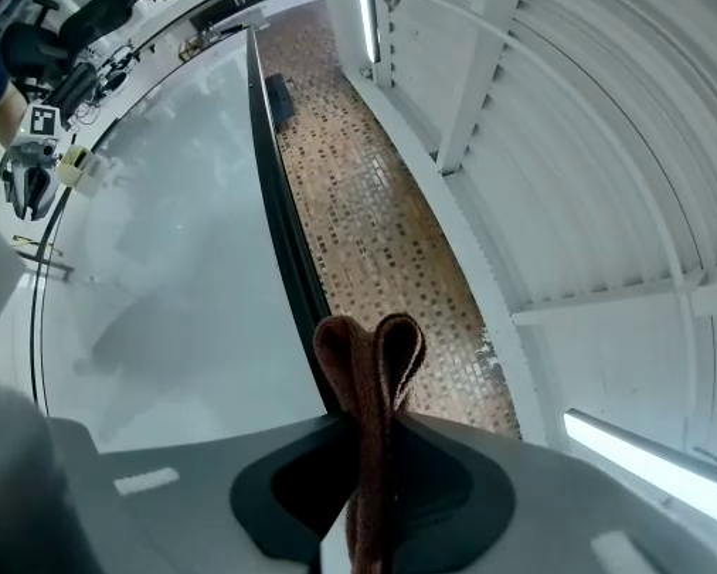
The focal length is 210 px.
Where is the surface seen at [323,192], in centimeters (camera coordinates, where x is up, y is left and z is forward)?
(80.2, 29.8, 176.3)

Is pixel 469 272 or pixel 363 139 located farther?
pixel 363 139

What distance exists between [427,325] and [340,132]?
6.319ft

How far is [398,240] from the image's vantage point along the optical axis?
1.572m

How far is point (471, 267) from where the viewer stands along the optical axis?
1.458m

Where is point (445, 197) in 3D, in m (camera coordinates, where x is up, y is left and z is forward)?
(0.723, -0.672, 1.571)

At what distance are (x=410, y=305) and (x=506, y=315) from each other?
0.747 metres

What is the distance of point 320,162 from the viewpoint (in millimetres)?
1836

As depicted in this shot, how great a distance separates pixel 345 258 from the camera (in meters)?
1.622

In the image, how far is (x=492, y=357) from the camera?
4.346 feet

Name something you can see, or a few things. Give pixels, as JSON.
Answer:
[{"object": "folded brown cloth", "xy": [371, 372]}]

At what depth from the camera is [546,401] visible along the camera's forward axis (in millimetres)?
1113

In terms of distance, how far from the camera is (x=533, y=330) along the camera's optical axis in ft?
4.196

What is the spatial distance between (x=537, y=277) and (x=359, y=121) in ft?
6.826

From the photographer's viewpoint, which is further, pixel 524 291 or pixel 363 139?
pixel 363 139

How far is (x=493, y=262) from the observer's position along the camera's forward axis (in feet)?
4.740

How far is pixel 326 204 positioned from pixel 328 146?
65.0 centimetres

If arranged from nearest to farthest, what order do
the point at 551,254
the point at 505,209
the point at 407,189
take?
the point at 551,254 → the point at 505,209 → the point at 407,189
